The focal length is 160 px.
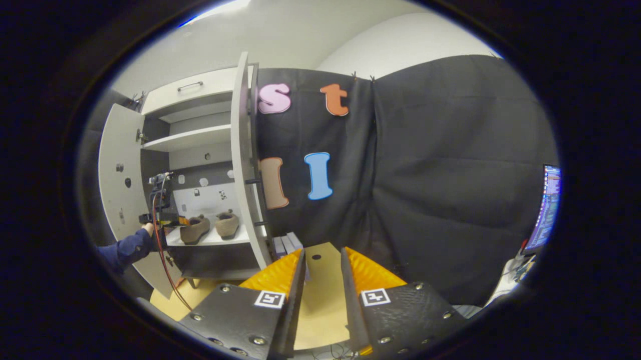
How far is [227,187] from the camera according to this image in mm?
725

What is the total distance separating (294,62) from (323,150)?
2302 millimetres

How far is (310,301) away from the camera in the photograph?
519 millimetres

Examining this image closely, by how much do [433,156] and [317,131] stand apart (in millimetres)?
650

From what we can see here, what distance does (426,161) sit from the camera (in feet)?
2.258

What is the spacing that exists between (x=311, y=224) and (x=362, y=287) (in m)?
0.915

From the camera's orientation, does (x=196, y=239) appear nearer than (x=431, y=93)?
Yes

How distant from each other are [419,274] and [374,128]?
1.111 metres

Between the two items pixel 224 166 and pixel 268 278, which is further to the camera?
pixel 224 166

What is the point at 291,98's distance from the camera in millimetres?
809

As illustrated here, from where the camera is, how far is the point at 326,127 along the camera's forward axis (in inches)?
35.37

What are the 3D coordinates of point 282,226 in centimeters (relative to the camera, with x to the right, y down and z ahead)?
(-22.9, 28.4, 89.5)

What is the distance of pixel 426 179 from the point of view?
693 mm

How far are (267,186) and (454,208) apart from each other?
3.107ft

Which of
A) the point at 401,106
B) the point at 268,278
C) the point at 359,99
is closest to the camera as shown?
the point at 268,278

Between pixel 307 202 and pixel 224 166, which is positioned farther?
pixel 307 202

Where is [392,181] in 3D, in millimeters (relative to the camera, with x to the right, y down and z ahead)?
(418, -12, 875)

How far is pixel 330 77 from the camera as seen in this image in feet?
2.906

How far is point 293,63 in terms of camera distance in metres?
1.911

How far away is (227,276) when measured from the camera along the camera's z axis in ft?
1.932

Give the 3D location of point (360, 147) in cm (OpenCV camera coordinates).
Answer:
(24.2, -24.9, 94.2)

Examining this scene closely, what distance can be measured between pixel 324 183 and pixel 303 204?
0.184 m

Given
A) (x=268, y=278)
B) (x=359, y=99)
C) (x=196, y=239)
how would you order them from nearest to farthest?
(x=268, y=278) → (x=196, y=239) → (x=359, y=99)
